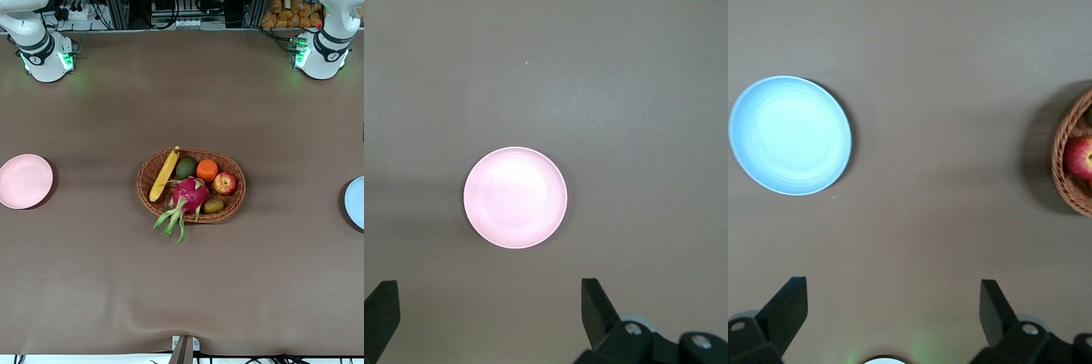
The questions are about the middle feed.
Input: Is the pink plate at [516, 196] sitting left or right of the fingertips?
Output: Right
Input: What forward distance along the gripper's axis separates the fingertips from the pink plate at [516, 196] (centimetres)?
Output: 43.8 cm
